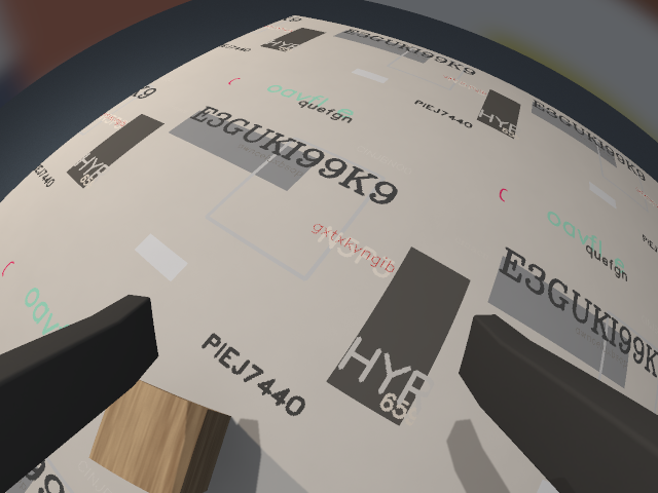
How much distance separates the camera from the spot at (x=203, y=292) (centimeters)? Reply in plain English.
The range from the camera to the spot at (x=203, y=292) is 20.2 centimeters.

Straight-line distance, the cube near (x=159, y=441) to the spot at (x=349, y=207) (centimeters)? Reply in plain English.
Measured point to point, the cube near (x=159, y=441) and the spot at (x=349, y=207) are 20.2 centimeters apart.

The spot at (x=101, y=220) and the cube near (x=159, y=441): which one is nearer to the camera? Reply in plain English.
Comparing the spot at (x=101, y=220) and the cube near (x=159, y=441), the smaller distance from the camera belongs to the cube near (x=159, y=441).

what depth is the spot at (x=416, y=169) at
I need it in centimeters. Reply in plain English.
The spot at (x=416, y=169) lies at roughly 28.0 centimeters from the camera.

What's the camera's distance to the spot at (x=187, y=298) (centimeters)? Reply in plain English.
From where the picture was taken, the spot at (x=187, y=298) is about 19.9 centimeters away.

Next: the spot at (x=256, y=418) or the spot at (x=527, y=302), which is closer to the camera? Reply in plain English.
From the camera's viewpoint, the closer of the spot at (x=256, y=418) and the spot at (x=527, y=302) is the spot at (x=256, y=418).

how far away is the spot at (x=349, y=207) from the camera in this shot
I need it in centimeters. Reply in plain English.
The camera sees the spot at (x=349, y=207) at a depth of 25.0 centimeters.

If I drew a straight line from the spot at (x=203, y=292) to the spot at (x=101, y=220), how long would it be (centimeters)? Reply in plain English.
The spot at (x=101, y=220) lies at a distance from the spot at (x=203, y=292) of about 12.7 centimeters.

